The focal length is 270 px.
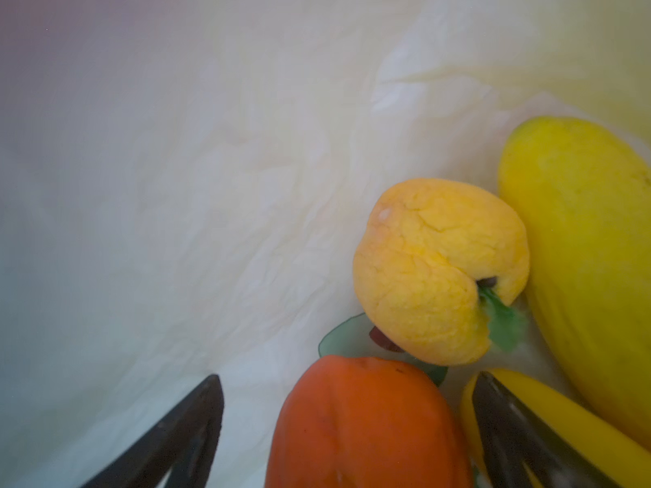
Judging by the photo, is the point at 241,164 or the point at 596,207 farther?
the point at 241,164

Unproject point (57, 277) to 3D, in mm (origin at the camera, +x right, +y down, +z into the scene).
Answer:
(-205, 23, 230)

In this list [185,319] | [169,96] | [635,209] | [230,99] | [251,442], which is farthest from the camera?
[169,96]

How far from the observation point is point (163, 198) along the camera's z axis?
0.218m

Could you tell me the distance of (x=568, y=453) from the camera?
0.059 meters

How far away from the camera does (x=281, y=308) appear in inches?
6.52

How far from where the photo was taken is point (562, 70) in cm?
14.4

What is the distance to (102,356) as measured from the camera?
7.79 inches

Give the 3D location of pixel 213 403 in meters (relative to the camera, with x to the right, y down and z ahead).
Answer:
(-0.036, 0.048, 0.094)

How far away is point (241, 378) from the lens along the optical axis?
0.535 feet

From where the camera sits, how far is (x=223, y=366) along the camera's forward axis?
16.9 cm

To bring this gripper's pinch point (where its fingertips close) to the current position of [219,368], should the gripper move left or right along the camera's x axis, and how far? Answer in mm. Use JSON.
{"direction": "left", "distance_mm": 68}

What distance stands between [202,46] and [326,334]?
261mm

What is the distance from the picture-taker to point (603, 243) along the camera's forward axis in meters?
0.089

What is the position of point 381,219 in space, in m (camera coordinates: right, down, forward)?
(0.023, -0.009, 0.106)

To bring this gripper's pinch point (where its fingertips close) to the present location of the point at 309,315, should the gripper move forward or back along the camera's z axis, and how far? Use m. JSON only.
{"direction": "forward", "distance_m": 0.063}

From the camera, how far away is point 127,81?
0.271m

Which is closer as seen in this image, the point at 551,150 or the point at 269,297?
the point at 551,150

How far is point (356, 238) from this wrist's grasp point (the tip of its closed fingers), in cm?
8.3

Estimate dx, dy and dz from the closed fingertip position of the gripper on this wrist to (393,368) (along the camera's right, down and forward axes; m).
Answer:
(0.019, -0.002, 0.008)

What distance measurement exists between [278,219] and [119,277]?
12.7cm

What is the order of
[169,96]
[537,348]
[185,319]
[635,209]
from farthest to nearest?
[169,96] → [185,319] → [537,348] → [635,209]

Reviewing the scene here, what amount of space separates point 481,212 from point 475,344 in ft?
0.143

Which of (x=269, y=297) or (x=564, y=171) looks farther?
(x=269, y=297)

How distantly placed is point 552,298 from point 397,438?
3.11 inches

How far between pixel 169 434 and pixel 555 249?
137 mm

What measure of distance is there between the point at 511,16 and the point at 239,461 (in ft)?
0.971
